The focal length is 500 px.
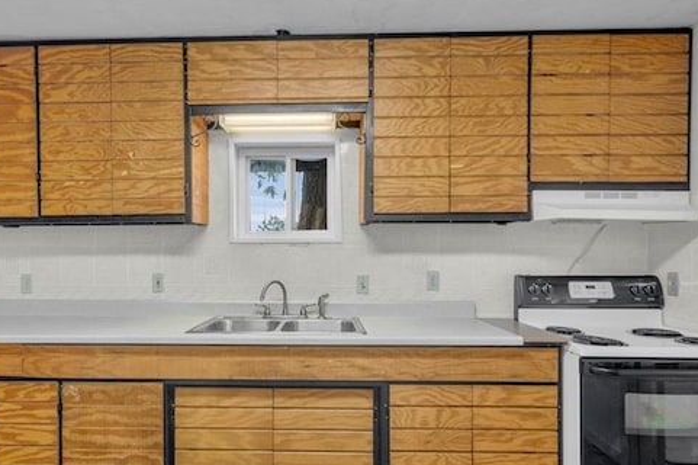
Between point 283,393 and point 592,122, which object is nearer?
point 283,393

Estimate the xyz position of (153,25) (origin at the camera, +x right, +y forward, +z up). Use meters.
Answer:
(-0.96, 2.39, 1.00)

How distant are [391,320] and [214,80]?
1.56 m

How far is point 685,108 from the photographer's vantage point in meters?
2.62

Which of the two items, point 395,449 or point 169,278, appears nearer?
point 395,449

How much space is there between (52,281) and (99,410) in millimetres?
1001

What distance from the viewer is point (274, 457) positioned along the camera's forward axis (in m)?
2.20

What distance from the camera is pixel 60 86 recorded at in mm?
2490

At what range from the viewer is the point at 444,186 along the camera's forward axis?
2.58m

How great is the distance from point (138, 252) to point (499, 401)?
2.08 metres

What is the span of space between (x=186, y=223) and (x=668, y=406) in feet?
7.55

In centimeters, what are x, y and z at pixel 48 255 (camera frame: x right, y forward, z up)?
(-177, 279, -13)

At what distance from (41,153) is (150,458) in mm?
1629

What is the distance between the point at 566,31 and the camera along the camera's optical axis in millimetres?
2628

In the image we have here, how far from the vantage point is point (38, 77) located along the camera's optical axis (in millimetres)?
2482

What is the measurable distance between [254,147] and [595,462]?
90.5 inches

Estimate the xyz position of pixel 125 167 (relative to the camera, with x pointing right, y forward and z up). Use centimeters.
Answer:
(-116, 250, 33)

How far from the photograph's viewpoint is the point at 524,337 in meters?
2.28

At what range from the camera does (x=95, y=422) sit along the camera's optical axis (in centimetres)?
216

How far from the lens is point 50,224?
255 cm

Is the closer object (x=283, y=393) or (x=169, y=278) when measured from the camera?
(x=283, y=393)
